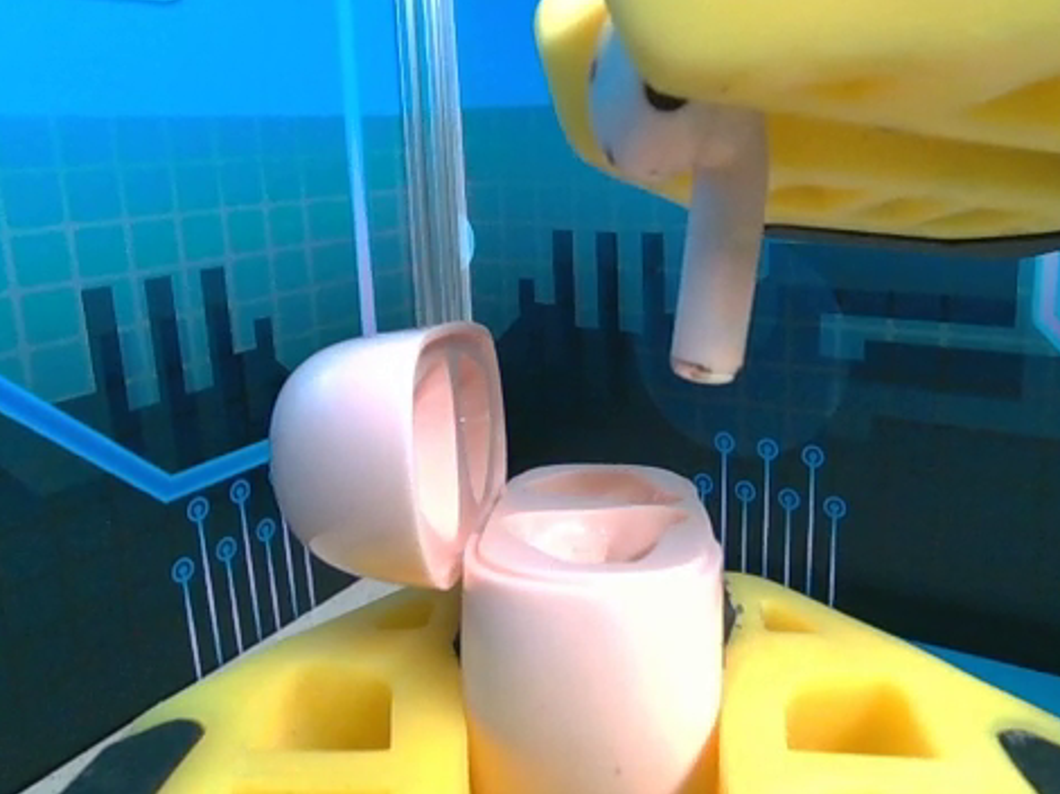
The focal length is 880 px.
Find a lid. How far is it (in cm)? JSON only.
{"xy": [386, 436], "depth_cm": 6.9}
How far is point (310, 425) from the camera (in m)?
0.072
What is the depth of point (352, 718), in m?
0.069
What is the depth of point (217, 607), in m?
0.649
